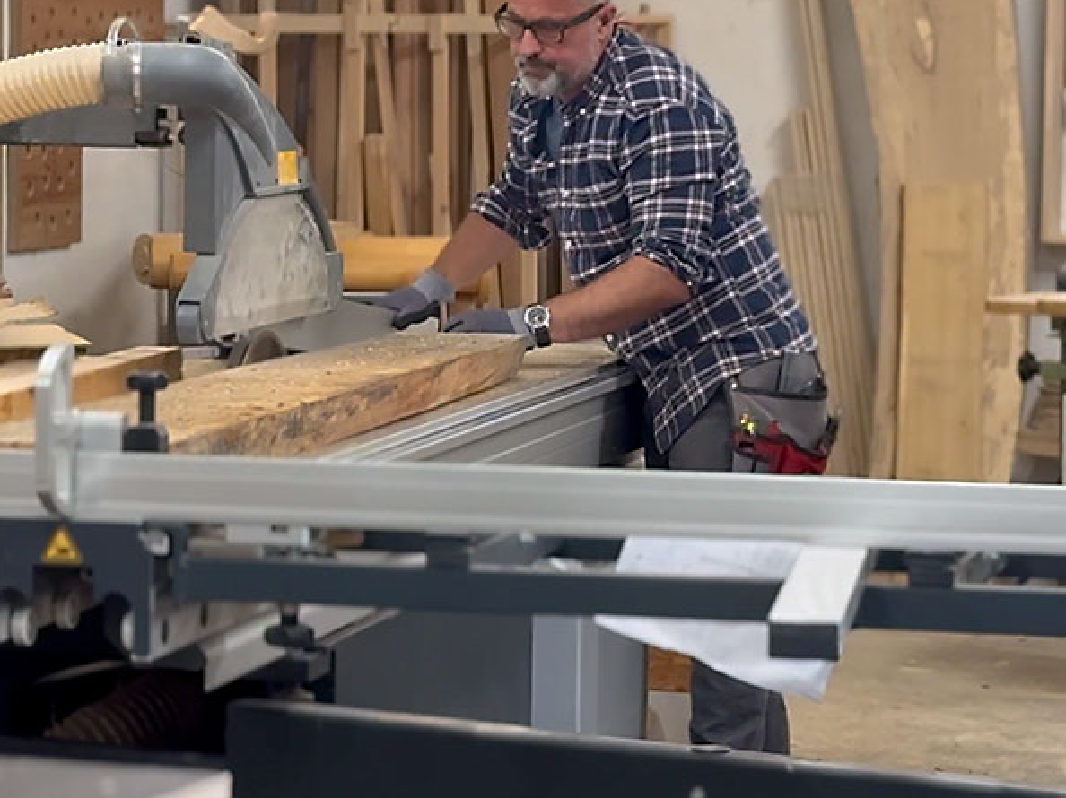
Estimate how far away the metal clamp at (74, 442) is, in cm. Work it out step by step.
Edge pixels: (68, 345), (68, 519)
Actual size ≈ 16.2 cm
Size in the image = 519 − 345 = 174 px
Focal length ≈ 2550 px
Depth = focal length × actual size / size in the image = 2550 × 16.2 / 174 = 237.4 cm
